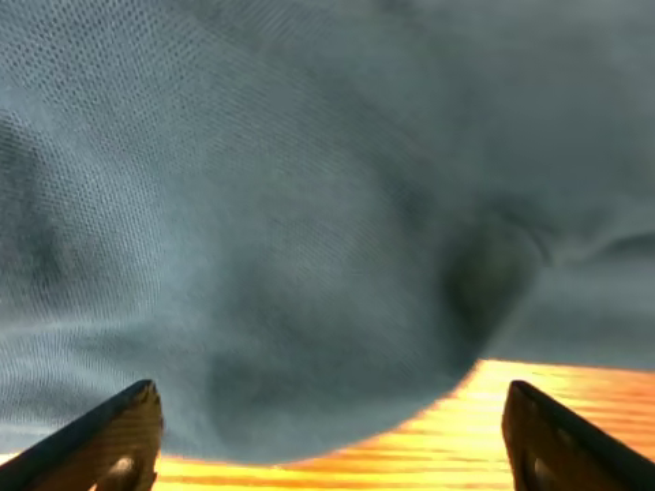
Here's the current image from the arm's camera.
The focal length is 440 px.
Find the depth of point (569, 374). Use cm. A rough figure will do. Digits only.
16

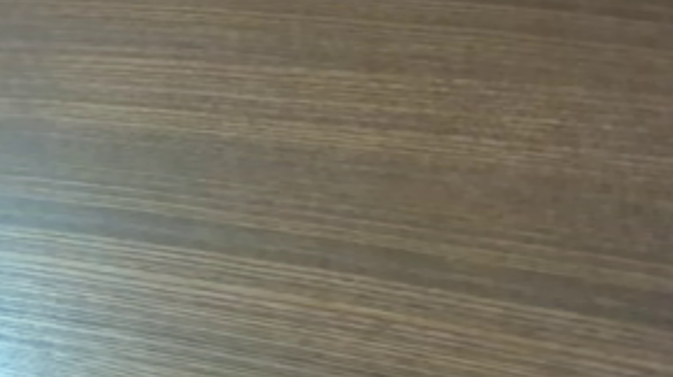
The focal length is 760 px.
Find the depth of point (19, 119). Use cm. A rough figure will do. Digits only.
35

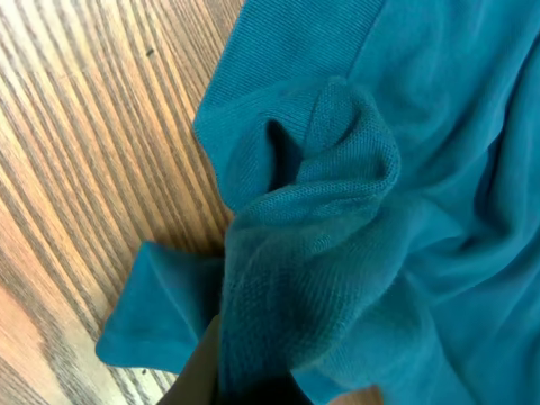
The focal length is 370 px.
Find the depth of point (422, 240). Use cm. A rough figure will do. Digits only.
23

